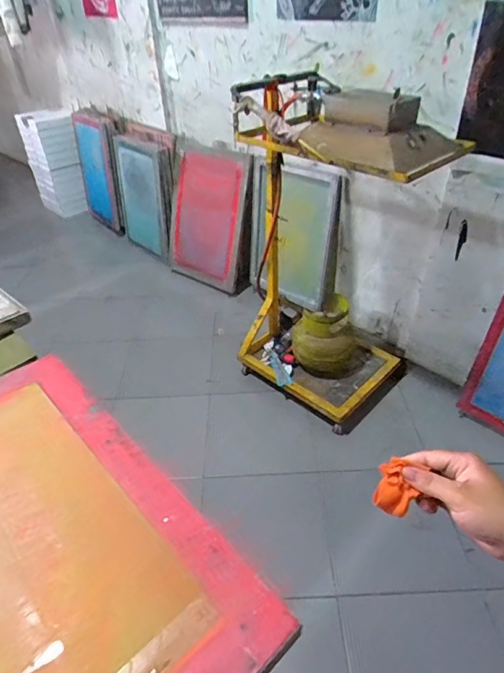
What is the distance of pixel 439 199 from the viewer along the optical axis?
1551 millimetres

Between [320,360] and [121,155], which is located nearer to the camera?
[320,360]

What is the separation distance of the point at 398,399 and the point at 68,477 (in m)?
1.436

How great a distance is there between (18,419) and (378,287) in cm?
161.9

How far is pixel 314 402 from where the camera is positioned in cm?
164.4

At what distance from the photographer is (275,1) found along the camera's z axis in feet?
5.449

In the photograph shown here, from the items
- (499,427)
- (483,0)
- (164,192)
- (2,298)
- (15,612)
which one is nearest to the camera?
(15,612)

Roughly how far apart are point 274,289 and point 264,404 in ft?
1.596

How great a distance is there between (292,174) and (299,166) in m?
0.046

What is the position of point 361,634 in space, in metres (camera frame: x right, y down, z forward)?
(0.301, 0.819, 1.193)

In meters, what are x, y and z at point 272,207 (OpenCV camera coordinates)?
(0.075, -0.478, 1.612)

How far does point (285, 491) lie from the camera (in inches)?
57.54

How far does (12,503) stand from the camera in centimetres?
43.0

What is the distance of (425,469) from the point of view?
40.0cm

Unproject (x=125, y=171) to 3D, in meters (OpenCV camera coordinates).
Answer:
(-0.753, -0.981, 2.587)

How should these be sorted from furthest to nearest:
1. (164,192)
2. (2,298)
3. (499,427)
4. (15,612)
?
(164,192) → (499,427) → (2,298) → (15,612)

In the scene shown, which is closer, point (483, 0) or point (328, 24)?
point (483, 0)

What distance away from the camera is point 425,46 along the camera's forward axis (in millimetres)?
1412

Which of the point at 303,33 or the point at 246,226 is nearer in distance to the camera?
the point at 303,33

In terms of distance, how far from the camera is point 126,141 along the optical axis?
247.1 cm

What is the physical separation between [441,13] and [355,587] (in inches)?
71.35

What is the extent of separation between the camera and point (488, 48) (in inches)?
49.27

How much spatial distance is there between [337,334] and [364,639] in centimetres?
97.6
